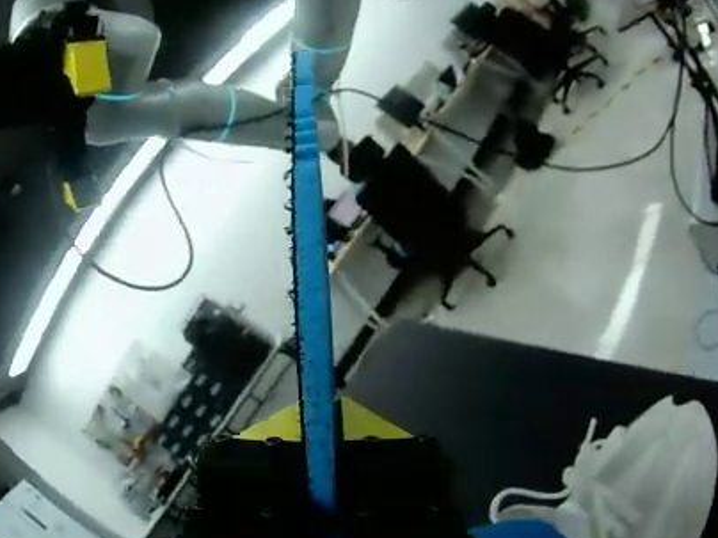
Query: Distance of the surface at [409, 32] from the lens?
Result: 350.7 cm.
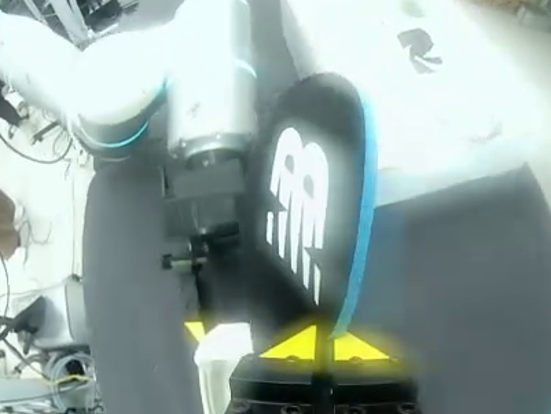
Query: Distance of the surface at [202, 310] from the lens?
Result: 30.8 cm.
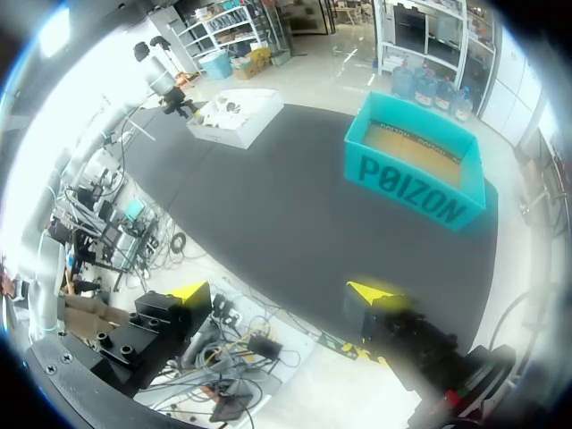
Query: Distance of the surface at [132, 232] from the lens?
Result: 160.4 cm.
